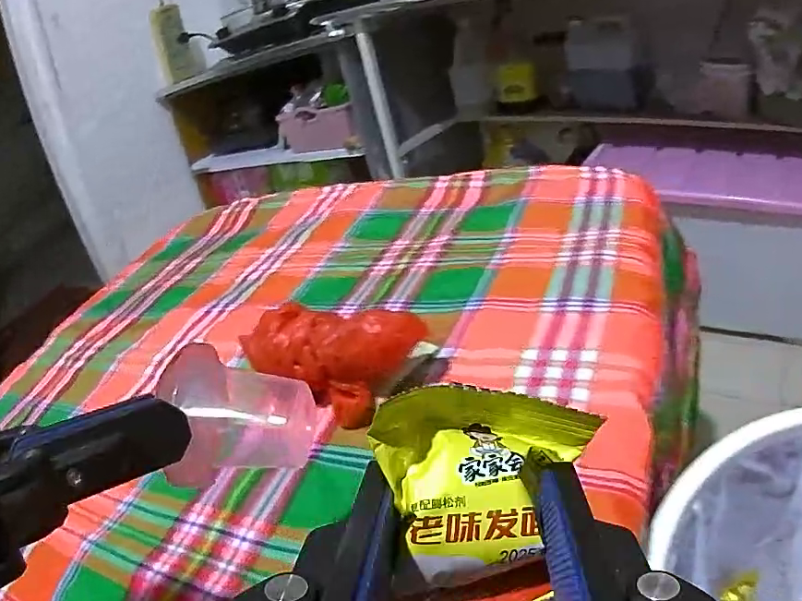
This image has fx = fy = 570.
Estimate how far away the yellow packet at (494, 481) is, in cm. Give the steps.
Real size ≈ 3.6 cm
Edge pixels: (478, 390), (510, 565)
Size in the image = √((510 - 478)² + (565 - 390)²) = 178 px
Distance = focal length × real size / size in the image = 570 × 3.6 / 178 = 11.5 cm
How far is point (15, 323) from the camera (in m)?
2.076
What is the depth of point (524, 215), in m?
0.483
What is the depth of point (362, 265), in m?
0.476
